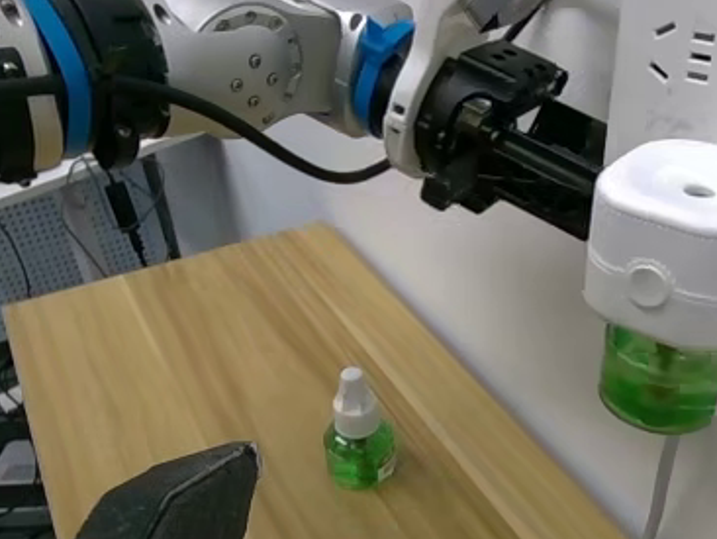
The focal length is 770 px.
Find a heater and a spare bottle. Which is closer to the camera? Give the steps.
Heater: pixel (696, 238), depth ≈ 21.5 cm
Spare bottle: pixel (357, 440), depth ≈ 44.6 cm
Compare the depths: 21.5 < 44.6
Closer to the camera: heater
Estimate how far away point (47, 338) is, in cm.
59.0
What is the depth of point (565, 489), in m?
0.469
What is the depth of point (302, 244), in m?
0.692
